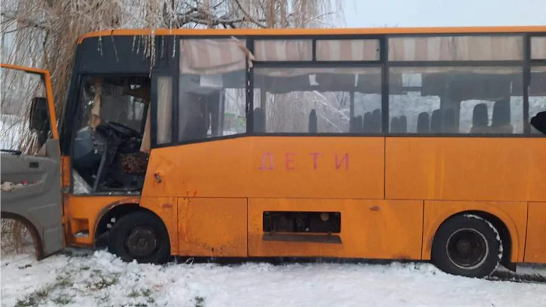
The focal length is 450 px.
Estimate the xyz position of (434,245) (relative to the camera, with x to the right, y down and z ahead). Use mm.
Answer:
(2022, 1154, 5578)

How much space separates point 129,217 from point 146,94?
5.58 ft

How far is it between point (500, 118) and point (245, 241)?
3.46 metres

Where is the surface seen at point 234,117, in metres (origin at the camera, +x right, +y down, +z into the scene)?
(-0.48, -0.45, 5.54)

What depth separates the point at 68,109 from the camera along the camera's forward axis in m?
5.71

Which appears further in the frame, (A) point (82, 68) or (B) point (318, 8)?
(B) point (318, 8)

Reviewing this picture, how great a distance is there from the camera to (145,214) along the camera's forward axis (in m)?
5.82

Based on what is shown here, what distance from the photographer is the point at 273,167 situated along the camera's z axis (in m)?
5.52

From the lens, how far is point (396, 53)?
17.9 ft

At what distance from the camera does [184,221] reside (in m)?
5.64

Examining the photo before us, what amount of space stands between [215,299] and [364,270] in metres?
2.06

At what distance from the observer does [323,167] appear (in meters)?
5.48

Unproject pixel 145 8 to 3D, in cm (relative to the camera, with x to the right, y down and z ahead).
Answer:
(-177, -201, 619)

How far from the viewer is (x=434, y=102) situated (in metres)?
5.44

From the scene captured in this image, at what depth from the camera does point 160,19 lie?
6.13 metres

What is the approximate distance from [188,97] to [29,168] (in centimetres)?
205

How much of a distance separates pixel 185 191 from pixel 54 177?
1.60 m

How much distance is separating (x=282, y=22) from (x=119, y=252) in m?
5.34

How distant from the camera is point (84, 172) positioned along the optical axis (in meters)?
5.93

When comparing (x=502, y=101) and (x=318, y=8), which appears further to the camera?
(x=318, y=8)

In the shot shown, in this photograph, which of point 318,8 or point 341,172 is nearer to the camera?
point 341,172
